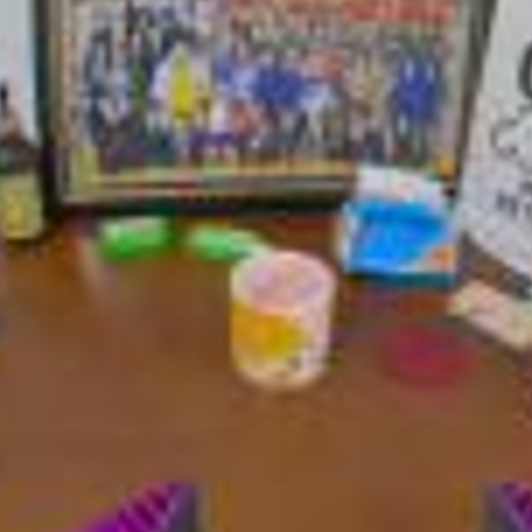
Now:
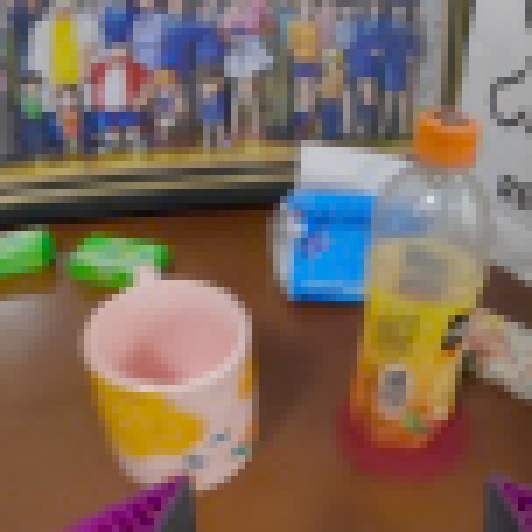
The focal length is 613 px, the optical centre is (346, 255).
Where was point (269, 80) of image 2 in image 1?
[332, 115]
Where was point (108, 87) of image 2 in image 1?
[214, 115]
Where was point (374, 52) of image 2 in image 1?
[410, 96]
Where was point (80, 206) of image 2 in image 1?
[186, 202]
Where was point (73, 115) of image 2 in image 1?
[185, 134]
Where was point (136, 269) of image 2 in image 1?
[240, 246]
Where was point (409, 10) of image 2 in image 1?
[437, 66]
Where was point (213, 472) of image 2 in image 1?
[304, 372]
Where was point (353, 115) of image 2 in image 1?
[393, 143]
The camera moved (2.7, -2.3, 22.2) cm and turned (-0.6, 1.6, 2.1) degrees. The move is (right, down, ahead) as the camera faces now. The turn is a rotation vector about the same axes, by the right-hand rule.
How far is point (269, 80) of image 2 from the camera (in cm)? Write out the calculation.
In image 1: (332, 115)
Lens distortion: too large to triangulate
Depth by eye ~ 58.5 cm
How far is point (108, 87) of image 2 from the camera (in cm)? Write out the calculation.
In image 1: (214, 115)
Lens distortion: too large to triangulate
Depth by eye ~ 54.4 cm
